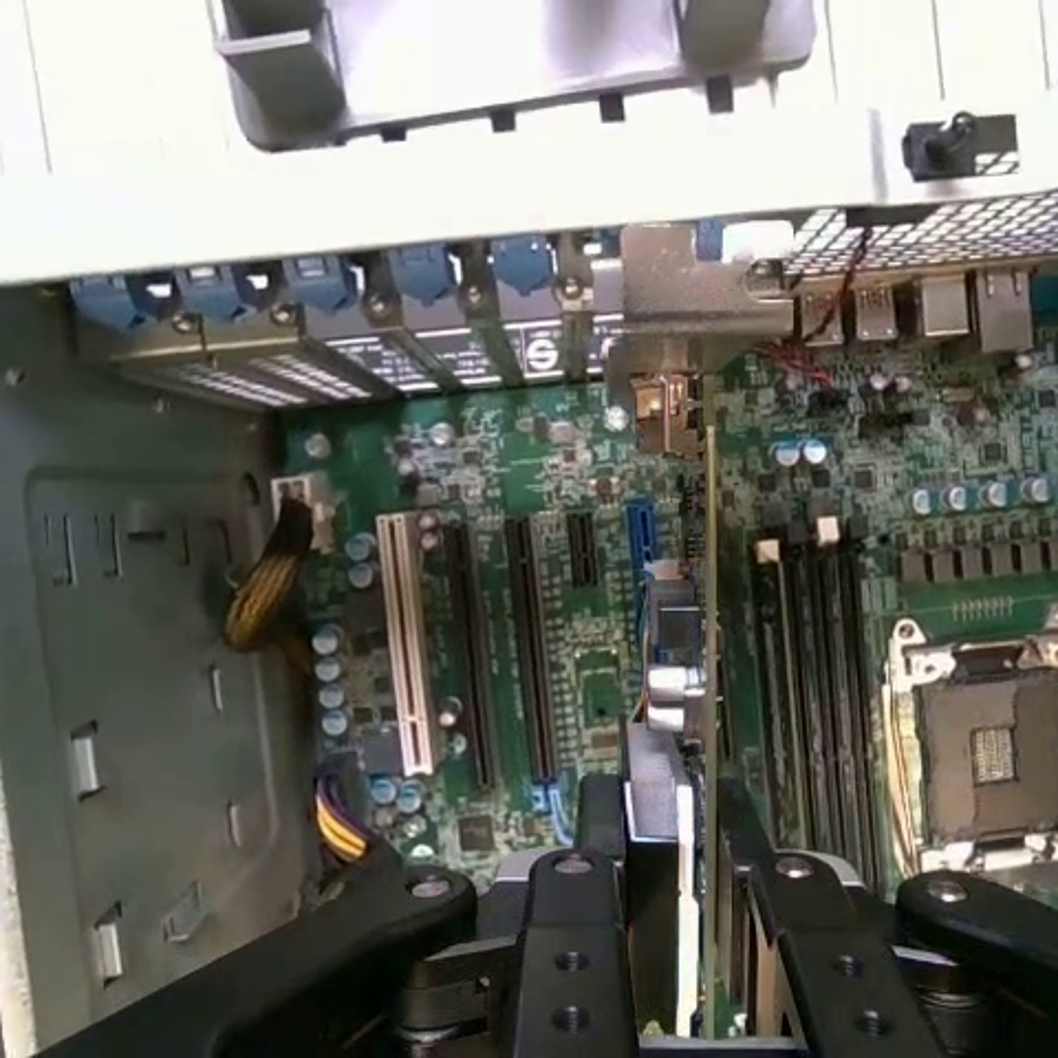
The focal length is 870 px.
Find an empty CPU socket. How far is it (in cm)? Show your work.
Pixel: (992, 750)
Edge pixels: (985, 641), (1003, 868)
Size in the image = √((1003 - 985)² + (868 - 641)²) = 228 px
Physical size ≈ 7.9 cm
Depth = focal length · physical size / size in the image = 870 · 7.9 / 228 = 30.1 cm
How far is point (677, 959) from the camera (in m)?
0.125
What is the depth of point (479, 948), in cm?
9.6
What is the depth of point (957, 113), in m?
0.143
